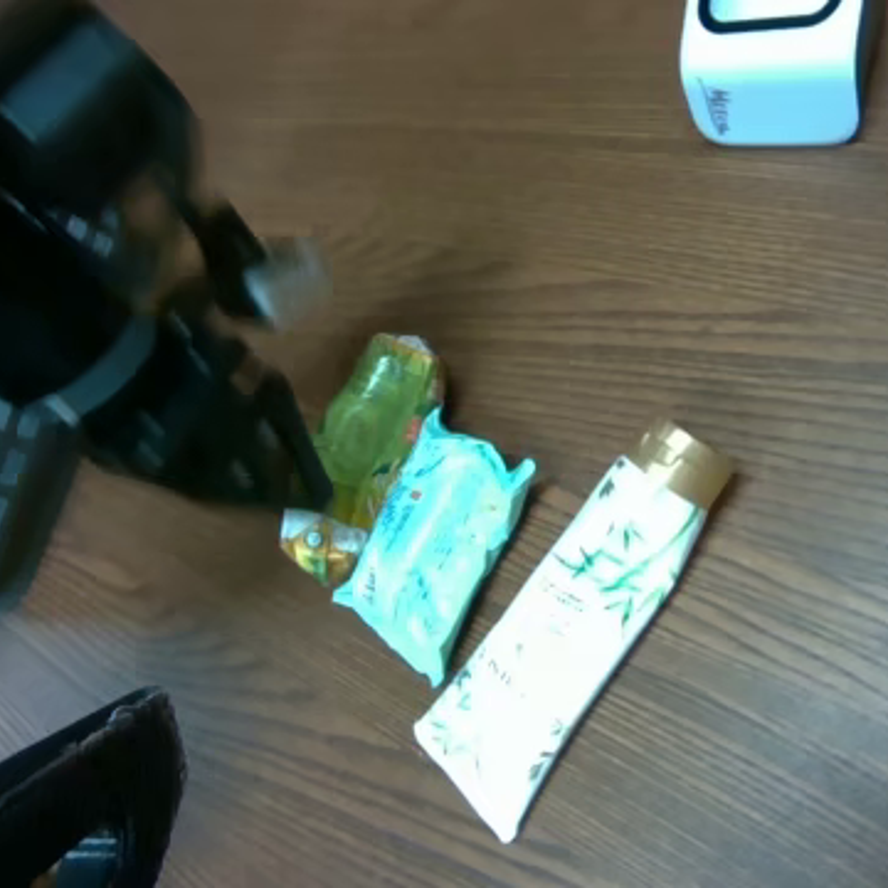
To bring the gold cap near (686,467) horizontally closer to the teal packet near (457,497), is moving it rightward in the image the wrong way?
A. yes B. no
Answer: A
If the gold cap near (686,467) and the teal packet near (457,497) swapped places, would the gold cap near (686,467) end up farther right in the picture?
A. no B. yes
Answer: A
